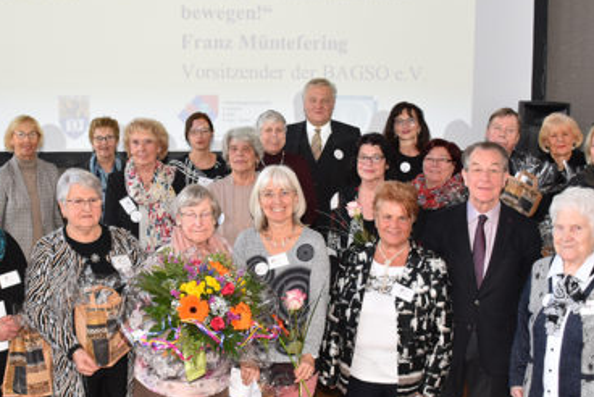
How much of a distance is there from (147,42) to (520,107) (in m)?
3.08

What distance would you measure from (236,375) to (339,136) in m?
2.06

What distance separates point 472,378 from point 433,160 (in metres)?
1.17

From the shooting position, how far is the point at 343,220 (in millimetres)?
3979

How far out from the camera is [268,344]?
3.04 m

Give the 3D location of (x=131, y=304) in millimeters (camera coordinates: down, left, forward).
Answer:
(424, 662, 2895)

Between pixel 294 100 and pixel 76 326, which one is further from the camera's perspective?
pixel 294 100

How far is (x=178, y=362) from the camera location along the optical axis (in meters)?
2.90

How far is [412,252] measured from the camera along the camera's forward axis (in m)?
3.17

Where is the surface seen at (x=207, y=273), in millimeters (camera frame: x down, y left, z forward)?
(285, 341, 2771)

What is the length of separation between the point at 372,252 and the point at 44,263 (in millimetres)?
1386

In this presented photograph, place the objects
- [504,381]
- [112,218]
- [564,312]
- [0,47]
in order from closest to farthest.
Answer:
[564,312] → [504,381] → [112,218] → [0,47]

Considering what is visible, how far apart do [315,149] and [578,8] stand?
3.14 meters

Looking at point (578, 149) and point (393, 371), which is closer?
point (393, 371)

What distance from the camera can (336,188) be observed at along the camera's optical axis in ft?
15.5

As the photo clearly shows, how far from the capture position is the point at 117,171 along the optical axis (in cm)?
429

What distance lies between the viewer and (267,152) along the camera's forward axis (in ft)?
14.1

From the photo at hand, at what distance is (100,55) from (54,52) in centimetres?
38

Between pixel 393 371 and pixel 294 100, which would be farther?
pixel 294 100

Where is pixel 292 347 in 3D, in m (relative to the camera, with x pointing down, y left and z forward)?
(0.63, 0.02, 3.12)

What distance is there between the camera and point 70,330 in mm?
2990

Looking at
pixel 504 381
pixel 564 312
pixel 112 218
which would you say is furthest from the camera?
pixel 112 218

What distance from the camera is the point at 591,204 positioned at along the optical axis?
2854 millimetres
